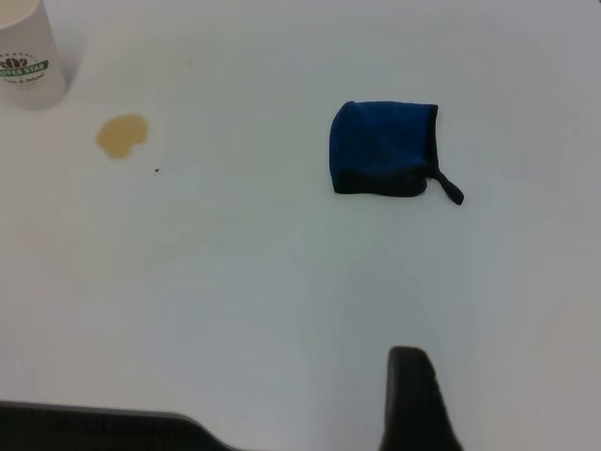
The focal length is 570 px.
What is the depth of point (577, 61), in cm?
68.9
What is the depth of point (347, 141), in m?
0.61
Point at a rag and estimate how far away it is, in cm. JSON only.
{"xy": [380, 148], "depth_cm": 60.8}
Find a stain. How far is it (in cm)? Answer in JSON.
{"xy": [123, 137], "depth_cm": 62.3}
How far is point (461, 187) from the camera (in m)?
0.59
